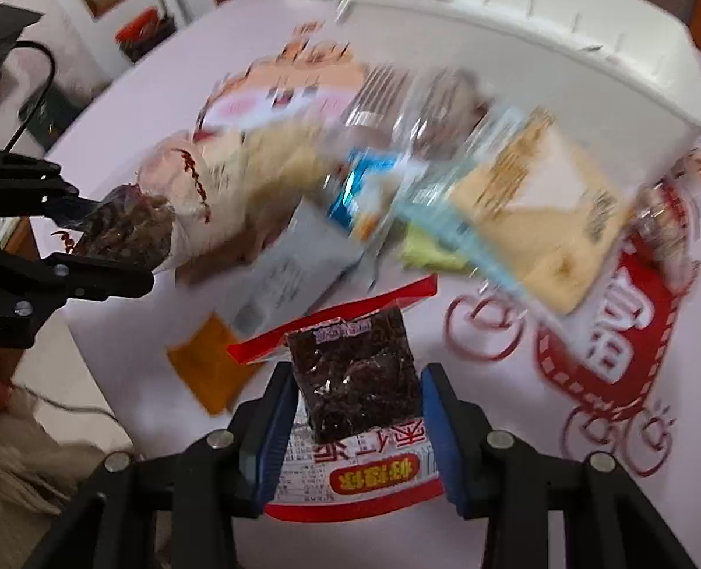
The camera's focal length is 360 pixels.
Input: How distant is the surface at <192, 474> from the surface at <326, 143> in metres?
Output: 0.206 m
Input: Quick check: how far is the surface at <642, 311> from the surface at <394, 457> in metres?
Output: 0.182 m
Input: The surface at <96, 333> and the surface at <176, 23>: distance in metres?
Output: 1.593 m
Input: What's the z-distance of the surface at <176, 23> from the camera in metres?
Output: 1.115 m
Input: distance camera the surface at <642, 311>
In metres, please.
Output: 0.168 m
Input: Is the distance from the camera to the surface at <589, 317> greater than the distance to the surface at <394, 457>?
Output: yes
Input: The surface at <192, 474> closer than 0.2 m to the lens?
Output: yes
